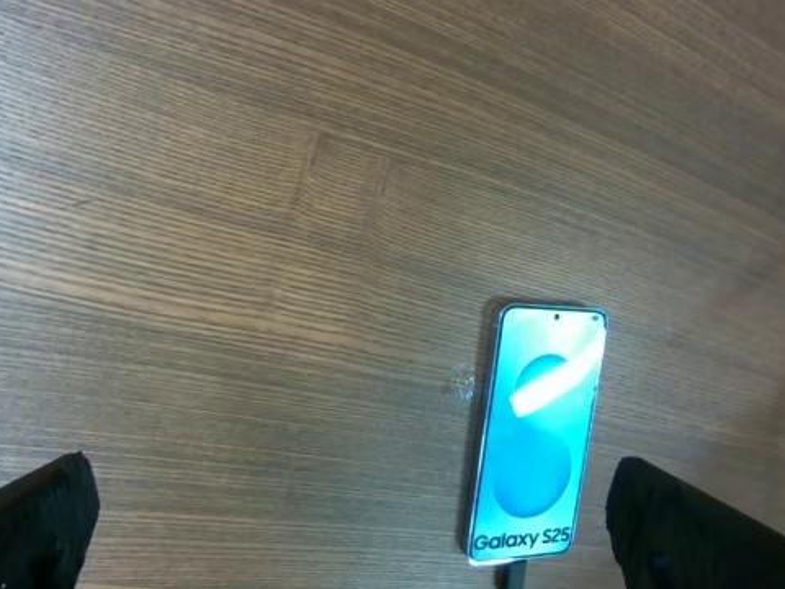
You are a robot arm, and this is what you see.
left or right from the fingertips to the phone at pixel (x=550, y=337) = Right
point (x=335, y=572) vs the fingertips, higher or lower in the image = Lower
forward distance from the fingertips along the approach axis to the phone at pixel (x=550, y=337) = 0.175 metres
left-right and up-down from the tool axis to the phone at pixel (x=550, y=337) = Right 0.102 metres, down 0.073 metres
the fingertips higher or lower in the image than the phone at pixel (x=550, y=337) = Lower
